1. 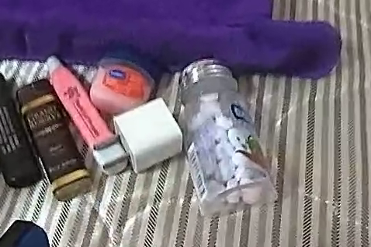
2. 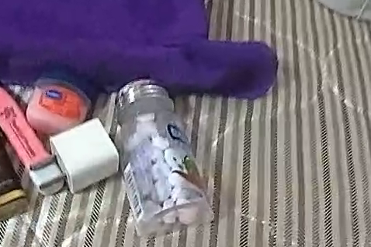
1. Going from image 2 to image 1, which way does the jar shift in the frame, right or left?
Right.
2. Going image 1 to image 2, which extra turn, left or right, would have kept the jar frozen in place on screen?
Left.
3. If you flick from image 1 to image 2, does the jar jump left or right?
Left.
